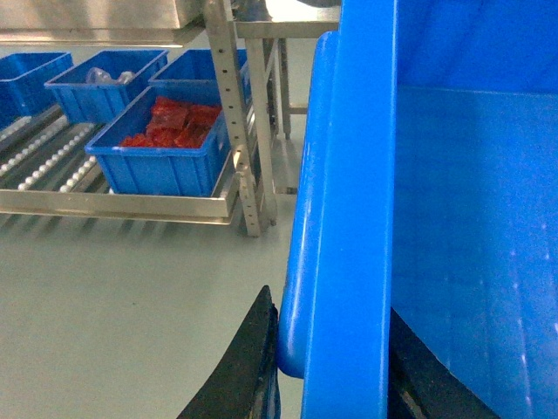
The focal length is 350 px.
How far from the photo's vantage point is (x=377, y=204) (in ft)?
0.235

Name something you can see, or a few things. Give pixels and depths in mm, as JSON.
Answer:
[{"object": "blue box", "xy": [166, 153], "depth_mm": 956}]

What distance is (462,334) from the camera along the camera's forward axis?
8.30 inches

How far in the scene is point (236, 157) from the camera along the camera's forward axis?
105.1 cm

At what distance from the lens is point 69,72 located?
4.714ft

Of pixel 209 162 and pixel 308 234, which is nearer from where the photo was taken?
pixel 308 234

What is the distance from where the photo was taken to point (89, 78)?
1493 millimetres

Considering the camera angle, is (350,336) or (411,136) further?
(411,136)

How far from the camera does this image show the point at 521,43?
9.33 inches

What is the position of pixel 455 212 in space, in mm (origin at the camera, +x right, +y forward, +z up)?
(116, 242, 3)

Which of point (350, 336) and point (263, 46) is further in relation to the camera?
point (263, 46)

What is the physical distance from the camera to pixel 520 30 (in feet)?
0.747

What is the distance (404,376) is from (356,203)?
3.6 cm

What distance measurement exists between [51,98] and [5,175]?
53.7cm

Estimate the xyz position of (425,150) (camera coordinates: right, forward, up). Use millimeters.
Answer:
(102, 260, 49)

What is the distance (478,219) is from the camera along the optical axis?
239 mm

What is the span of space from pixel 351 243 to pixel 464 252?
0.628 ft

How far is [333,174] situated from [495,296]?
197mm
